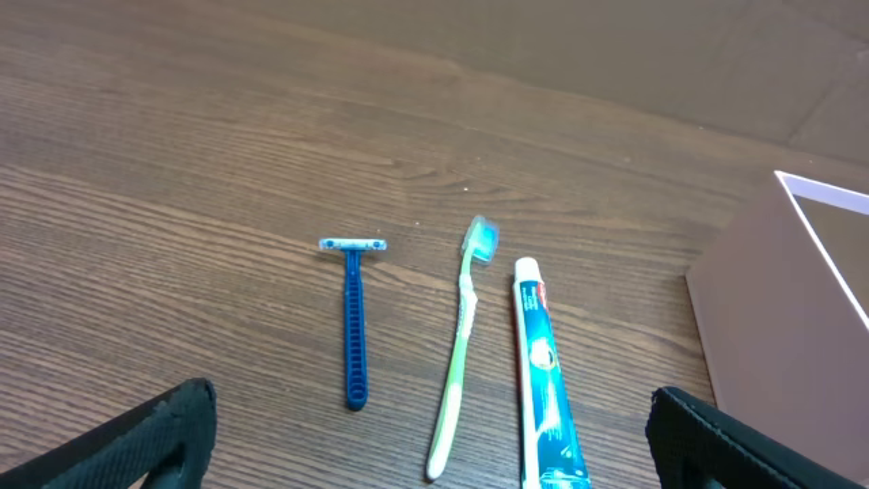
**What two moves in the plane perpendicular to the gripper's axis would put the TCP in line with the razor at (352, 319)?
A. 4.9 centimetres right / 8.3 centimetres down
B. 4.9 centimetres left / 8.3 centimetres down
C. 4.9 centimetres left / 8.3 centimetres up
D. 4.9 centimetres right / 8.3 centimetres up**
B. 4.9 centimetres left / 8.3 centimetres down

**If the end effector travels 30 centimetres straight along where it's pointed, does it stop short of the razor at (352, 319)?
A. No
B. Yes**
A. No

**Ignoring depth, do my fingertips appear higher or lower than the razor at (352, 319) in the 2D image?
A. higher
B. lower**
B. lower

